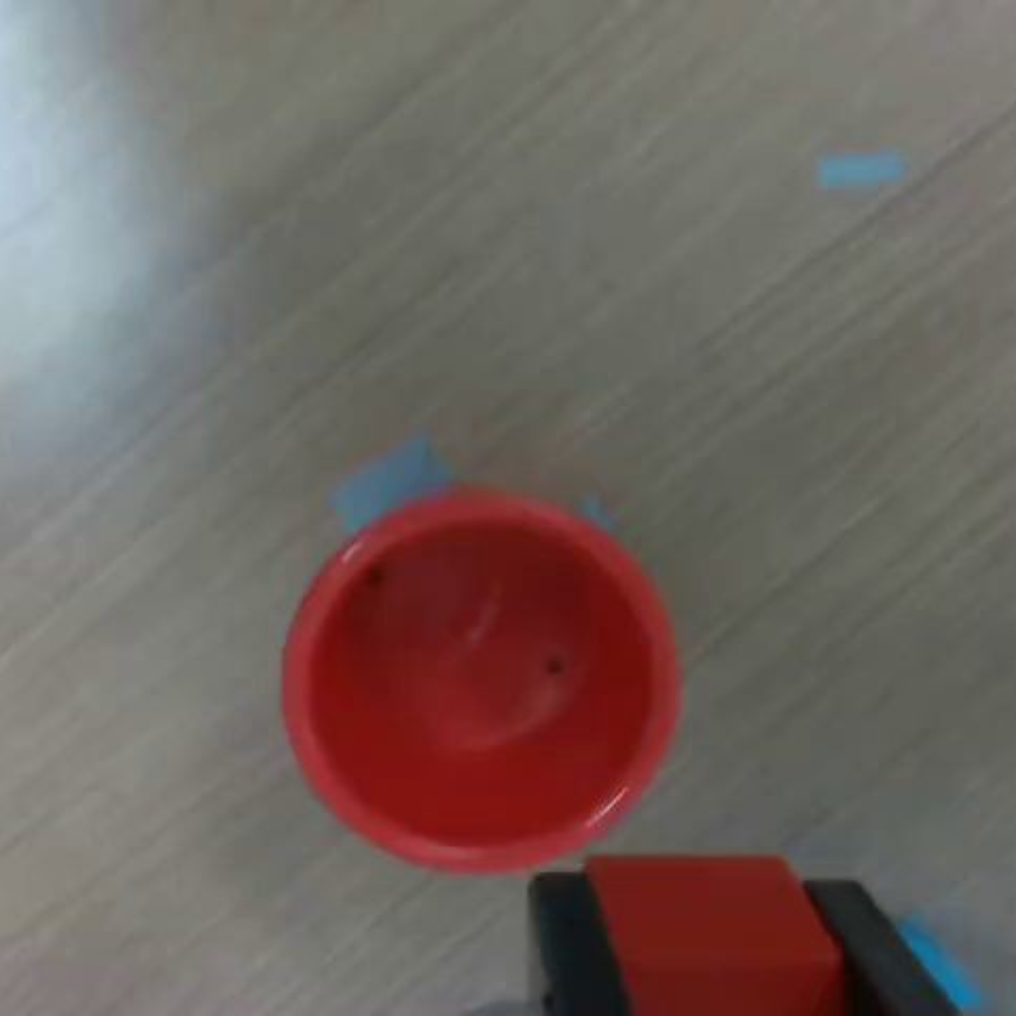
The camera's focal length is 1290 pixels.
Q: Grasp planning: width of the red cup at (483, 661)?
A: 95 millimeters
